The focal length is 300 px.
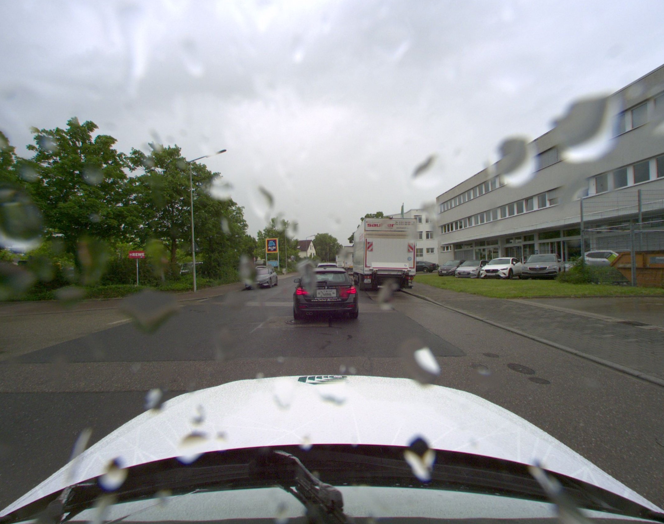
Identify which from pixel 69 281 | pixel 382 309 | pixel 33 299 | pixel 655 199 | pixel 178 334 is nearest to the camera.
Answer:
pixel 178 334

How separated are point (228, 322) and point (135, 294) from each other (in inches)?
430

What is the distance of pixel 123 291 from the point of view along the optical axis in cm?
1527

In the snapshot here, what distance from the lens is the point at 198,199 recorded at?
67.1ft

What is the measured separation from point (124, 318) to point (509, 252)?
3765 cm

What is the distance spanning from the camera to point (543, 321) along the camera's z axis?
25.3 ft

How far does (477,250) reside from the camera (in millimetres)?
41586

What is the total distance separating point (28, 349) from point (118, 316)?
4.24m

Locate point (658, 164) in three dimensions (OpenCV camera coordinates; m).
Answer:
(20.01, -5.95, 19.44)

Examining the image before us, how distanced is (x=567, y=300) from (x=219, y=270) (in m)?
22.1

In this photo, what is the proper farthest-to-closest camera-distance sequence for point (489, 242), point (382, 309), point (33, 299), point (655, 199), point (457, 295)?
point (489, 242) → point (655, 199) → point (33, 299) → point (457, 295) → point (382, 309)

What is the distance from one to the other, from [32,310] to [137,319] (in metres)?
7.50

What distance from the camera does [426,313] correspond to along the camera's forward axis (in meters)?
9.25

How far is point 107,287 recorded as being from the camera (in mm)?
14945

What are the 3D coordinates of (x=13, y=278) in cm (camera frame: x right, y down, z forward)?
(-1670, 87, 1486)

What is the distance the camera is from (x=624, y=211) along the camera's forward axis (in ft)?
63.4

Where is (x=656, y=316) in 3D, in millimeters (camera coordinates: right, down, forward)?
(7560, 1257, 7393)

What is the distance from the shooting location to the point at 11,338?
6.52 m

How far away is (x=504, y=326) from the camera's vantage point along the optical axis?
741 centimetres

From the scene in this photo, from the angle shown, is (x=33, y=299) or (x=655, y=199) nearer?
(x=33, y=299)

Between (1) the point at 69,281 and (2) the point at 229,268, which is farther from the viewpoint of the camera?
(2) the point at 229,268

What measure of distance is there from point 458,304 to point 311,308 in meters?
6.43

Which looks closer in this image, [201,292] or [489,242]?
[201,292]
